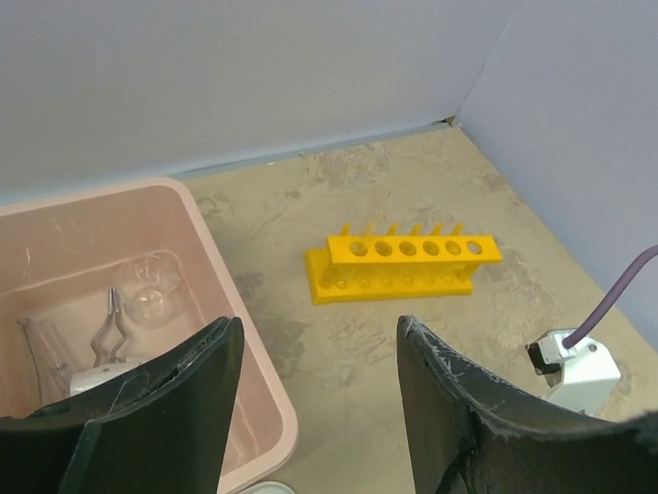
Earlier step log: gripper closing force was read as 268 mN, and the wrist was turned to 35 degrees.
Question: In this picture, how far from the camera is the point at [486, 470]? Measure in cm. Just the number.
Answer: 6.0

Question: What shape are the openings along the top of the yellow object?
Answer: Round

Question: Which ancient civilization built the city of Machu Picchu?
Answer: The Inca civilization built Machu Picchu.

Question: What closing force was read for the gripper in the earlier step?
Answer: 268 mN

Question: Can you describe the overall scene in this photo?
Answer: Two dark gripper fingers reach over a worn beige surface with pale walls behind it. A bin holding clear glassware and a metal tool is on the left, a yellow rack stands near the middle, and a white device with a purple cable is on the right.

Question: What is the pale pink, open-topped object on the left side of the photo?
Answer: A plastic bin or tub

